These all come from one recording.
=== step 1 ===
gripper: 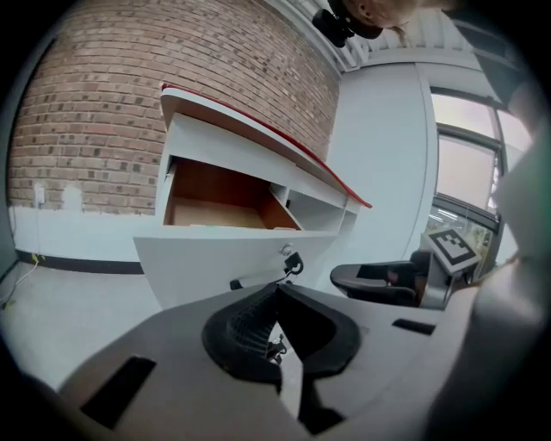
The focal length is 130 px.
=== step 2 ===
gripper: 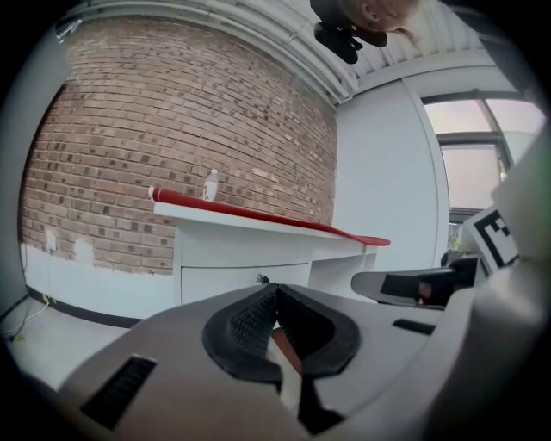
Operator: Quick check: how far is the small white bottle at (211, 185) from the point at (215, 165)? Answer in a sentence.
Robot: distance from the small white bottle at (211, 185) to the point at (215, 165) is roughly 204 millimeters
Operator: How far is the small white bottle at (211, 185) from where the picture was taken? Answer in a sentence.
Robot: The small white bottle at (211, 185) is at a depth of 582 millimeters.
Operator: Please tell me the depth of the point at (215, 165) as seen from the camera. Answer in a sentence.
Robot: From where the picture was taken, the point at (215, 165) is about 705 millimeters away.
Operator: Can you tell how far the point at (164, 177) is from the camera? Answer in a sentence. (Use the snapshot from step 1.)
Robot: Relative to the camera, the point at (164, 177) sits at a depth of 186 millimeters.
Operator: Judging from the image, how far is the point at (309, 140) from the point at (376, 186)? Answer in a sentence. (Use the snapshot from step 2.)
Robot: The segment joining the point at (309, 140) and the point at (376, 186) has a length of 814 millimeters.
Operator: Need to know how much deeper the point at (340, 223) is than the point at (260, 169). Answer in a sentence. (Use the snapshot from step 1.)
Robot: Along the optical axis, the point at (340, 223) lies beyond the point at (260, 169) by 427 millimeters.
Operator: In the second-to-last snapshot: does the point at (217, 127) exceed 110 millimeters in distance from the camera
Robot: Yes
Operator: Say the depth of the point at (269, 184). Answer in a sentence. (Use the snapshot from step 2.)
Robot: The point at (269, 184) lies at roughly 931 millimeters from the camera.
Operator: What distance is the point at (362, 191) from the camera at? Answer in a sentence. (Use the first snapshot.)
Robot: From the lens, the point at (362, 191) is about 1110 millimeters away.
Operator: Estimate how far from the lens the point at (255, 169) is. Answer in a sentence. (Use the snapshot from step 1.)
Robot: The camera is separated from the point at (255, 169) by 297 millimeters.
